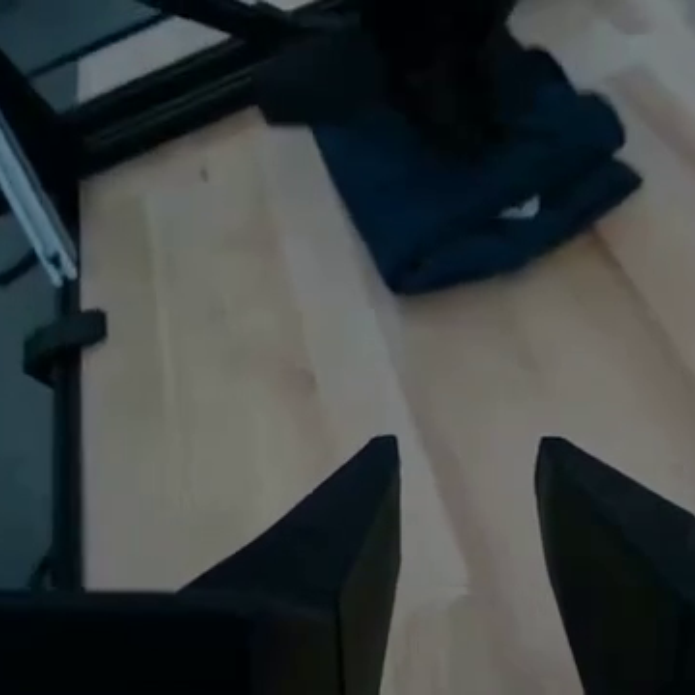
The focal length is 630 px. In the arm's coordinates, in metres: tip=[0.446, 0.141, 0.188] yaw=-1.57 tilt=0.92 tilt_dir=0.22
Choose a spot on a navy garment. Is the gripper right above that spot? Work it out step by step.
Navy garment: at (429, 199)
Where the gripper would land: (558, 616)
Gap right in the picture ≈ -0.048 m
Gap up in the picture ≈ 0.229 m
Picture right, in the arm's axes = (cos(yaw), sin(yaw)) = (cos(-1.57), sin(-1.57)) = (0.001, -1.000)
Picture up, in the arm's axes = (-sin(yaw), cos(yaw)) = (1.000, 0.001)
Move = gap right × picture right + gap up × picture up = -0.048 × (0.001, -1.000) + 0.229 × (1.000, 0.001) = (0.229, 0.048) m
Target = tip + move = (0.446, 0.141) + (0.229, 0.048) = (0.675, 0.189) m
Length of the move = √(0.229² + 0.048²) = 0.234 m
Lined up (within 0.02 m)? 0.234 ≥ 0.02, so no
